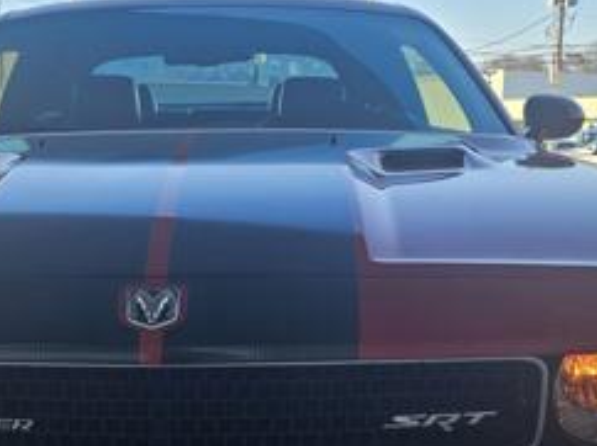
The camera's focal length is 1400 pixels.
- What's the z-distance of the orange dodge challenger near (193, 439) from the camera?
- 1.76 meters
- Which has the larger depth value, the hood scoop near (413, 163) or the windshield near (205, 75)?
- the windshield
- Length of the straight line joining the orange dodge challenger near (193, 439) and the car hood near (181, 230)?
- 0.30 meters
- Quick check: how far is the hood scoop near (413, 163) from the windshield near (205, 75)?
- 1.13 meters
